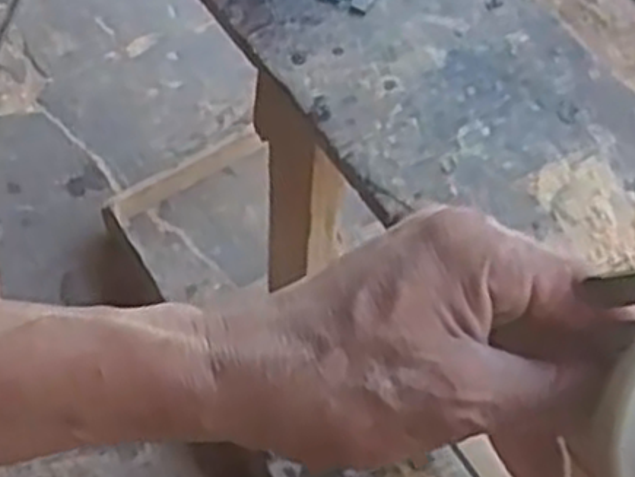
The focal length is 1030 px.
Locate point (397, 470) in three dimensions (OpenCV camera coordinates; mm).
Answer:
(66, 195, 911)

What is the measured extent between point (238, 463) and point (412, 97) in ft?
1.373

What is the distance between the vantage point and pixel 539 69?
60.0 cm

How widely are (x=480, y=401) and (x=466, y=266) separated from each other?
0.138ft

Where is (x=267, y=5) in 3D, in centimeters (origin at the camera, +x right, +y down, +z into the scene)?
(-3.0, -14.1, 61.1)

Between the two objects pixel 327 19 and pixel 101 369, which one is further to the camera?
pixel 327 19

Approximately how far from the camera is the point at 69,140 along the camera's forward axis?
40.74 inches

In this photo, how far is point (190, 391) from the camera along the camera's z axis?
334mm

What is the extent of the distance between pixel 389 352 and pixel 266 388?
40 mm

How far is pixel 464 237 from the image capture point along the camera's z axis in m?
0.345

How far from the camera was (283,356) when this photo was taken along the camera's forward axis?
1.099ft

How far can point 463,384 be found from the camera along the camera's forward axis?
333 mm

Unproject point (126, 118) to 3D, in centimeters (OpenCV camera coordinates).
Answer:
(-20.0, -12.4, 105.6)

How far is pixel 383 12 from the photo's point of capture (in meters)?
0.617

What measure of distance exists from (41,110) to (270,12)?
511mm

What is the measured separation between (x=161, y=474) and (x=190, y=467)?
2.5cm

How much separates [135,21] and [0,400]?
85.1 centimetres

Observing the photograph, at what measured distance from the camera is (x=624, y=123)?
1.929 ft

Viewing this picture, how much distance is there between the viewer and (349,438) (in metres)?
0.337
